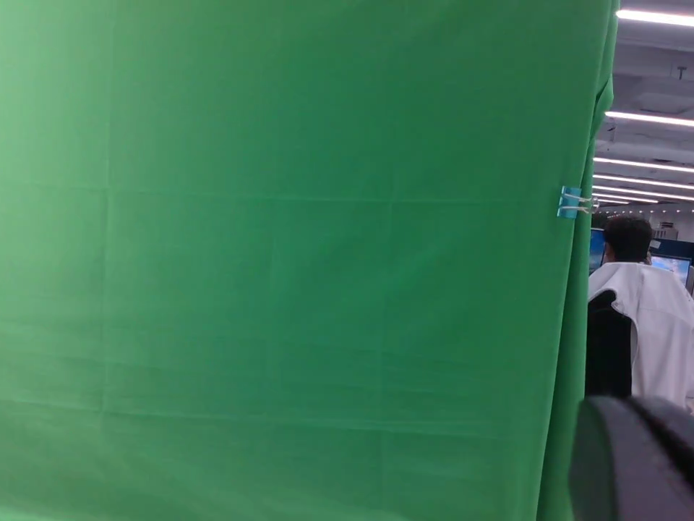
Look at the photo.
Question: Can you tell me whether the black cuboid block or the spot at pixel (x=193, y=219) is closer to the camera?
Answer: no black cuboid block in this image

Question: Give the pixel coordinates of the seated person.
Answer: (x=643, y=318)

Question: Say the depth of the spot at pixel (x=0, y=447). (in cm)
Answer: 81.5

